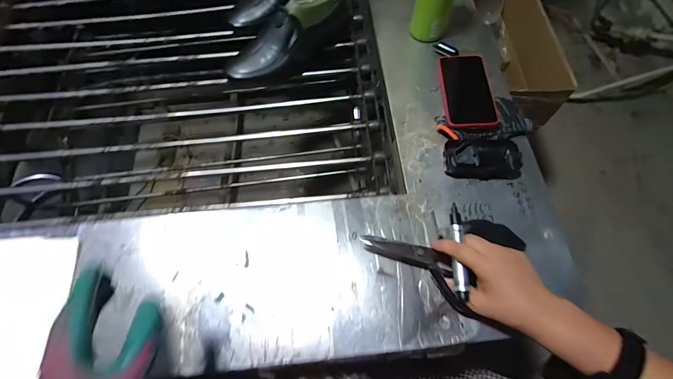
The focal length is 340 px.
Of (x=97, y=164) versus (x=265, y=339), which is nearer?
(x=265, y=339)

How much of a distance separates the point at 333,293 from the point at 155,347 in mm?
215

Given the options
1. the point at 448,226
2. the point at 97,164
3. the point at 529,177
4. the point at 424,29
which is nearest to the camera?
the point at 448,226

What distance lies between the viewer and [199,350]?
16.53 inches

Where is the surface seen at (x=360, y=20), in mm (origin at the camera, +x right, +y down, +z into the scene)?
(50, -347, 699)

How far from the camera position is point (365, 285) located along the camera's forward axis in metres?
0.454

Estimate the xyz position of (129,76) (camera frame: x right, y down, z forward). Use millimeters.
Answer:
(-553, -304, 914)

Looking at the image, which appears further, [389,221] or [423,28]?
[423,28]

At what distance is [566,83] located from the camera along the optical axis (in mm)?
742

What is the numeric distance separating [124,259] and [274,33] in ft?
1.422

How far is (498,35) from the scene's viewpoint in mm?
968

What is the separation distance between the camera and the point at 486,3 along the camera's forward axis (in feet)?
2.972

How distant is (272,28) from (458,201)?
42.8 cm

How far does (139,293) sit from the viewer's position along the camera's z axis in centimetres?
44.1

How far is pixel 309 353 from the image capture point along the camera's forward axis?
420mm

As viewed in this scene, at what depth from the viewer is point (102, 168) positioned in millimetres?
1184

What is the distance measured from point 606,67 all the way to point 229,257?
1589 millimetres

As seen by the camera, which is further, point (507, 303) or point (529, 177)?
point (529, 177)

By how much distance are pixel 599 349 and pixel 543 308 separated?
6.0 cm

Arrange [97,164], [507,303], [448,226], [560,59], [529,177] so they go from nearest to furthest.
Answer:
[507,303] → [448,226] → [529,177] → [560,59] → [97,164]

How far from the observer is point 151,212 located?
548mm

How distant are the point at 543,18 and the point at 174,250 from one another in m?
0.894

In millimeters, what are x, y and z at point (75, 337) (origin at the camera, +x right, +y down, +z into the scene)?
(-209, 119, 274)
